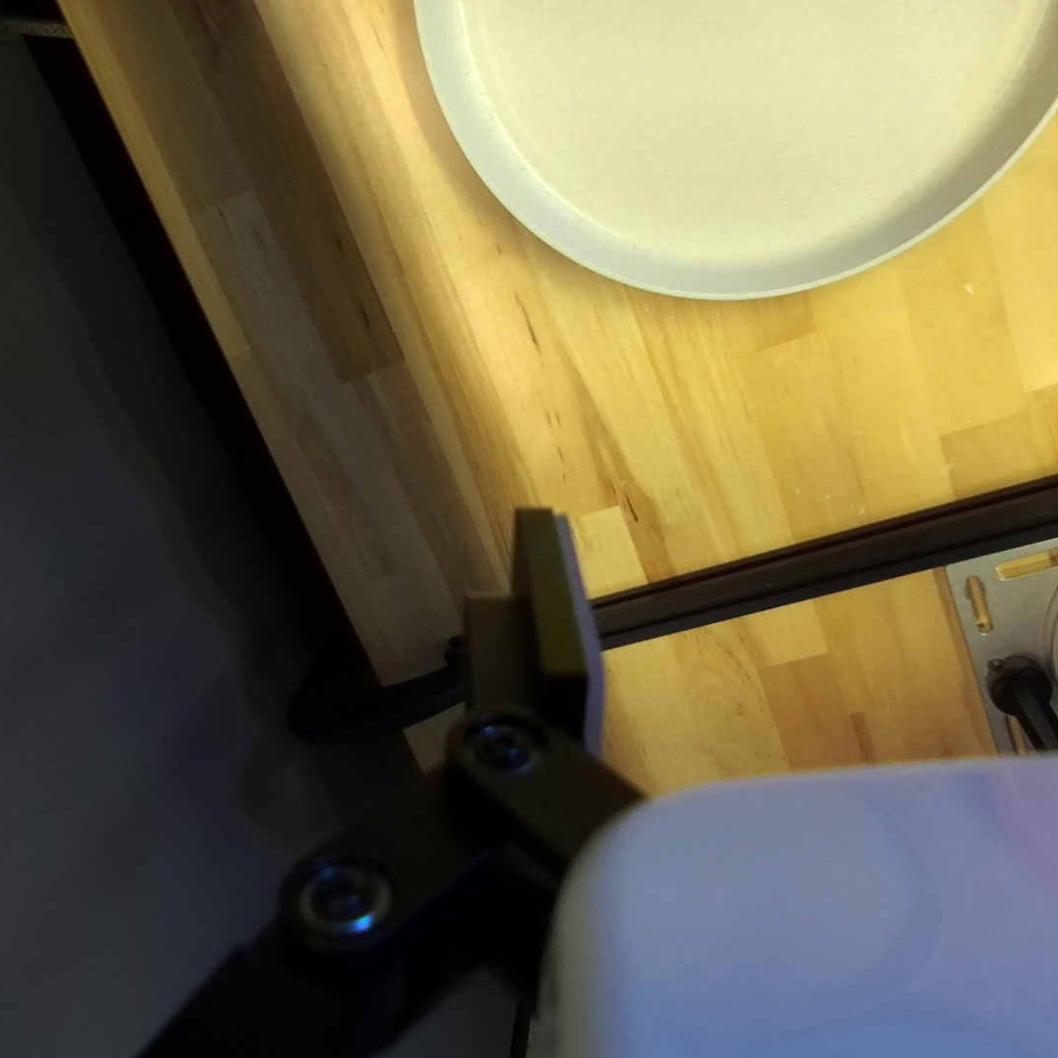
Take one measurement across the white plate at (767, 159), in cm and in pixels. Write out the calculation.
True span ≈ 21.4 cm
Edge pixels: (463, 150), (1024, 150)
Apparent span = 1024 - 463 = 561 px
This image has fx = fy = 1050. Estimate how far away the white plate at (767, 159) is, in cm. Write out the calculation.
Depth = focal length × true span / apparent span = 1050 × 21.4 / 561 = 40.1 cm
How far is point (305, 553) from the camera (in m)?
0.556
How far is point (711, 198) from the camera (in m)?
0.432
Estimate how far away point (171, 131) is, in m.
0.468
